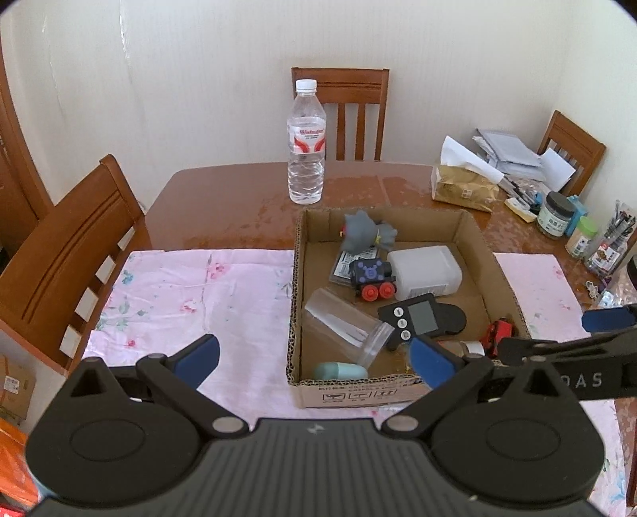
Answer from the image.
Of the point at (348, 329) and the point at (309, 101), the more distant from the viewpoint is the point at (309, 101).
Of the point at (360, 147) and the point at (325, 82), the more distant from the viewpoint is the point at (360, 147).
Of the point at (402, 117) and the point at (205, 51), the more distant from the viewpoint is the point at (402, 117).
